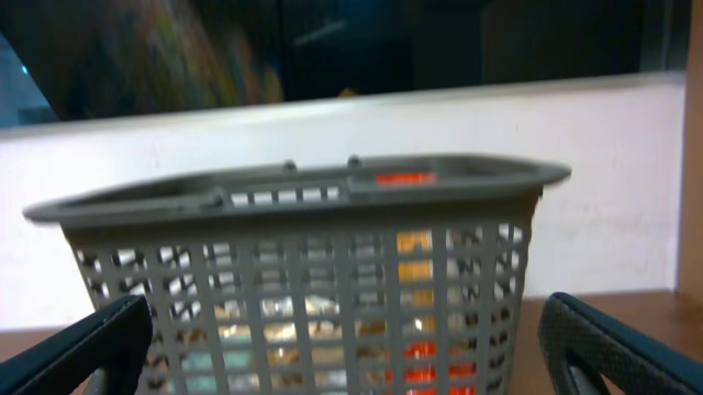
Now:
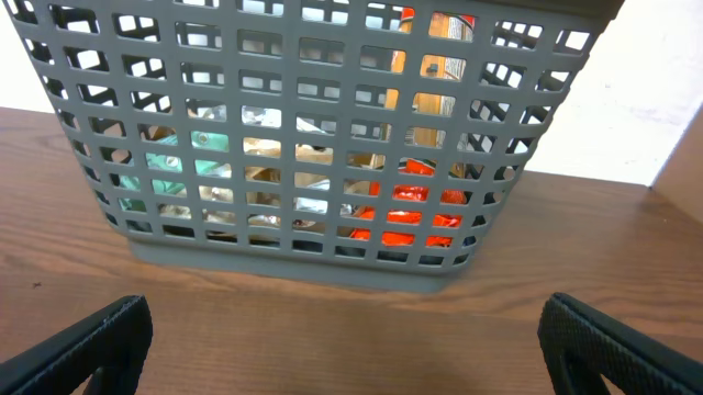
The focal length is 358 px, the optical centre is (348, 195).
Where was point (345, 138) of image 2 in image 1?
[351, 338]
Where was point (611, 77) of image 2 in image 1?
[585, 200]
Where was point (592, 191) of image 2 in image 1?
[615, 307]
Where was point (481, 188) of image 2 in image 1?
[482, 357]
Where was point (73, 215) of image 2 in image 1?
out of view
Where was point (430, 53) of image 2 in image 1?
[402, 263]
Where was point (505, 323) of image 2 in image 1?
out of view
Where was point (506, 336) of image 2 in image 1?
out of view
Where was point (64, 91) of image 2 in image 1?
hidden
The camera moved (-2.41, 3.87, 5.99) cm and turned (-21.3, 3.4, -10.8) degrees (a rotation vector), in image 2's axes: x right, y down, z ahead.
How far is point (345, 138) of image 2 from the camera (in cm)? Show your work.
In image 1: (351, 338)
Lens distortion: small
Corrected for the turn = (351, 338) rotated by (21.3, -3.4, 10.8) degrees = (317, 195)
Disparity in y = 195 - 138 = 57 px
Pixels from centre = 195 - 195 = 0 px
Depth = (focal length × move down - pixels from centre × move ahead) / disparity = (358 × 3.87 - 0 × 5.99) / 57 = (1385.46 - 0) / 57 = 1385.46 / 57 = 24.3 cm
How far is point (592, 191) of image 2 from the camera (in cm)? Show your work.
In image 1: (615, 307)
Lens distortion: small
Corrected for the turn = (615, 307) rotated by (21.3, -3.4, 10.8) degrees = (557, 210)
Disparity in x = 557 - 592 = -35 px
Pixels from centre = 557 - 348 = 209 px
Depth = (focal length × move right - pixels from centre × move ahead) / disparity = (358 × (-2.41) - 209 × 5.99) / (-35) = (-862.78 - 1251.91) / (-35) = -2114.69 / (-35) = 60.4 cm
